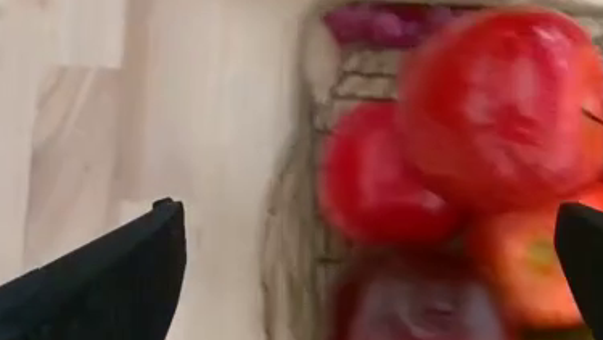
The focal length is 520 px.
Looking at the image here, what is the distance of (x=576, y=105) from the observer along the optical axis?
16.3 centimetres

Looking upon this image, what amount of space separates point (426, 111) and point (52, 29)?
24.0 cm

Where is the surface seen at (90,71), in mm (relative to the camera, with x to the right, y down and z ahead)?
(-124, -58, 311)

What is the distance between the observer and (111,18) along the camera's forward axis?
0.314 meters

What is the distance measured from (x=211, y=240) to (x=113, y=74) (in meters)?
0.114

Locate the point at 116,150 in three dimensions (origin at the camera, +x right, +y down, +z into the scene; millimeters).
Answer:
(-107, -12, 309)

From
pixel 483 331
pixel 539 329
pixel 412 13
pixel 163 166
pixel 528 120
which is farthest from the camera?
pixel 163 166

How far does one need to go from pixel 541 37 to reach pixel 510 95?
0.072 feet

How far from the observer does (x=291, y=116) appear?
320mm

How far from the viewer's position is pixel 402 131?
19.8 centimetres

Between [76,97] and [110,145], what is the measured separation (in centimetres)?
3.5

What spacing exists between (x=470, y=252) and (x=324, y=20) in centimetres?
16.8

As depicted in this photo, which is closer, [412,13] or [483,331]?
[483,331]

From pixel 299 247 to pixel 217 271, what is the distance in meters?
0.049

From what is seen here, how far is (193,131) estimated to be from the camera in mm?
314

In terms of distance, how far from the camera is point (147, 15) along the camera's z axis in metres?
0.316

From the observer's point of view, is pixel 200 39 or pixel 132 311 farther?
pixel 200 39

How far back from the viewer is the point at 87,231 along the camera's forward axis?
305mm

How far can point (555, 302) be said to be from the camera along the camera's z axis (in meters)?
0.215

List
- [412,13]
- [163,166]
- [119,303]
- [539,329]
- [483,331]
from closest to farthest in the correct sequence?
[119,303] → [483,331] → [539,329] → [412,13] → [163,166]

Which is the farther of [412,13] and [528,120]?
[412,13]

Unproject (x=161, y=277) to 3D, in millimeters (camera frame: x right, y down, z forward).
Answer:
(-24, 19, 95)

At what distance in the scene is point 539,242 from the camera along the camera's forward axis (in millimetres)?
214
